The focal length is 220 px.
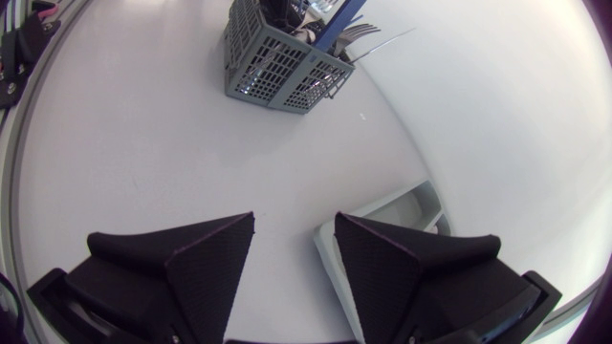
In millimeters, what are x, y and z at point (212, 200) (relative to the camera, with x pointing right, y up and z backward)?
(-82, -38, -199)

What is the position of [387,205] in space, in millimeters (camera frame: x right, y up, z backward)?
(164, -82, -366)

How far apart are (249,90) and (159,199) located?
17.9 cm

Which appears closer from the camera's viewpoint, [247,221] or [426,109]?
[247,221]

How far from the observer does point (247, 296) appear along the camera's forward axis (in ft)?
0.549

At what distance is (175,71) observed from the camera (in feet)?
0.803

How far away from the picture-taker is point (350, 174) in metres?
0.351

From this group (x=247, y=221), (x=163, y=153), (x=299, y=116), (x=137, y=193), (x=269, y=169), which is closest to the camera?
(x=247, y=221)

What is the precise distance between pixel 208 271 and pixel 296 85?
0.260 m

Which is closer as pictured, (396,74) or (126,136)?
(126,136)

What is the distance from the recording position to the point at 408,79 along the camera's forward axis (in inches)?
25.53

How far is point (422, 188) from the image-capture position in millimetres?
428

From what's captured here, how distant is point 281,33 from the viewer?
0.684 ft

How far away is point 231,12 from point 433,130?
657 mm

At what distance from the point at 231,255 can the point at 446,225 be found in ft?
1.572

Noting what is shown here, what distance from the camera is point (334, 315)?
202 millimetres

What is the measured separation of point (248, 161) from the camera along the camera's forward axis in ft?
0.812

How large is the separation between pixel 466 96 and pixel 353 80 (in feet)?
1.236

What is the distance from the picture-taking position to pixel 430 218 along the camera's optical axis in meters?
0.367

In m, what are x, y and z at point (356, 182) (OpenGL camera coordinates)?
(0.097, -0.035, -0.350)

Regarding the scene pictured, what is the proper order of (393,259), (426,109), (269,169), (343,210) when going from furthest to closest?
(426,109)
(343,210)
(269,169)
(393,259)

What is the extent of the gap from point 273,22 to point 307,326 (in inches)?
14.11
